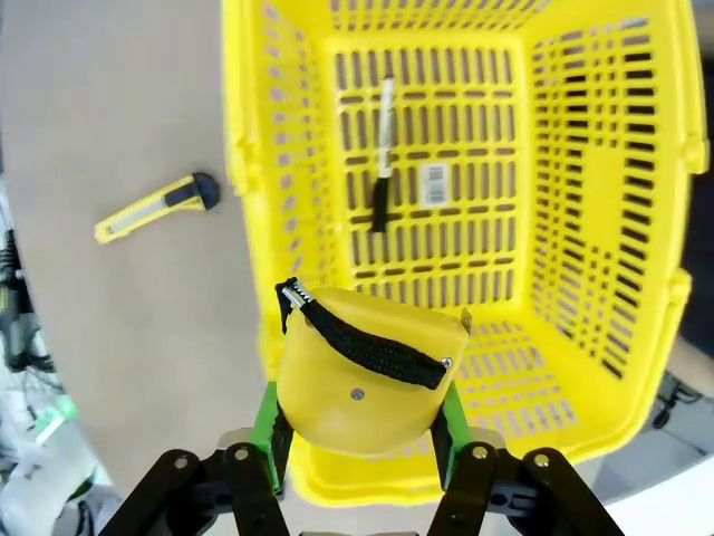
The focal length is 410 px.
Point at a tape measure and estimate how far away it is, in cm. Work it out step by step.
Position in the image: (363, 385)
Edge pixels: (282, 354), (445, 397)
Apparent size = sqrt((445 - 282)**2 + (397 - 354)**2) = 169 px
Physical size ~ 5.2 cm
Depth = focal length * physical size / apparent size = 410 * 5.2 / 169 = 12.6 cm
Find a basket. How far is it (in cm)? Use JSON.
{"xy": [237, 168], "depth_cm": 16.6}
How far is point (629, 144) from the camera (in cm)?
22.1
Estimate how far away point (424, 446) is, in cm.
26.9
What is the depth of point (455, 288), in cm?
39.4
